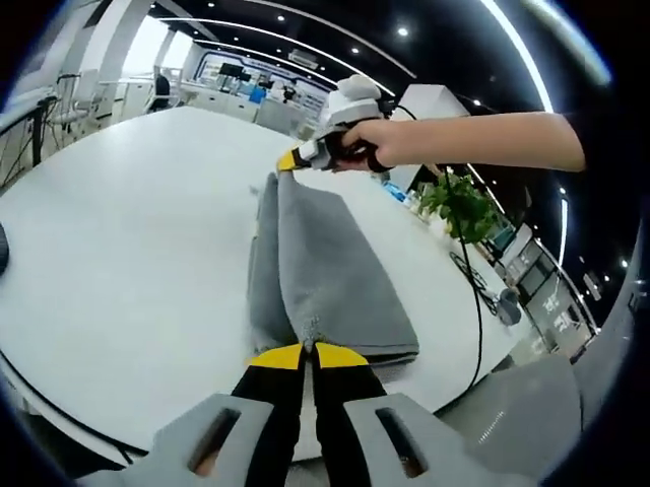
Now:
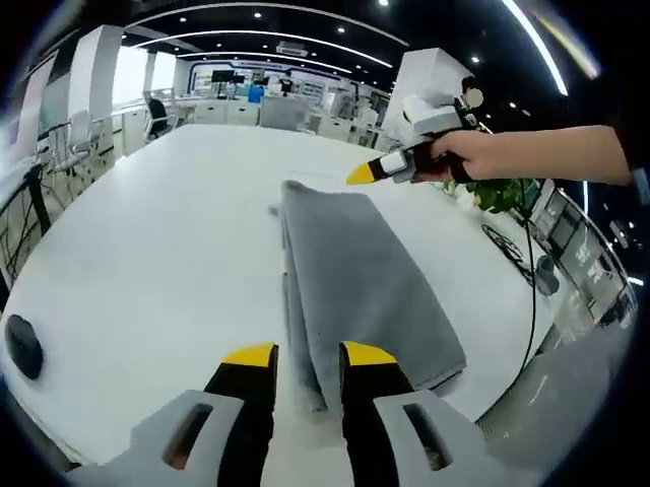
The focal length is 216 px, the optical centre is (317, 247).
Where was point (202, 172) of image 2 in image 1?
[196, 148]
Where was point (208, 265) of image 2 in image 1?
[187, 218]
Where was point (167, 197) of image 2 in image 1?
[160, 159]
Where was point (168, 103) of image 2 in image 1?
[173, 84]
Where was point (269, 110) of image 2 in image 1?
[267, 112]
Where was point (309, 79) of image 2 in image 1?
[312, 92]
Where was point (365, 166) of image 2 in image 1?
moved
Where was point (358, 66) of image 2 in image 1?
hidden
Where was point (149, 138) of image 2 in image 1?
[148, 112]
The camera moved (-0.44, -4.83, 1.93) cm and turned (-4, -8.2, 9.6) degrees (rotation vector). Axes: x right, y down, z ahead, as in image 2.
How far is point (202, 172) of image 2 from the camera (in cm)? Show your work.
Same point in image 1: (196, 148)
Lens distortion: too large to triangulate
Depth ≈ 40.3 cm
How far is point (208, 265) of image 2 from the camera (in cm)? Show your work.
Same point in image 1: (187, 218)
Lens distortion: too large to triangulate
Depth ≈ 22.5 cm
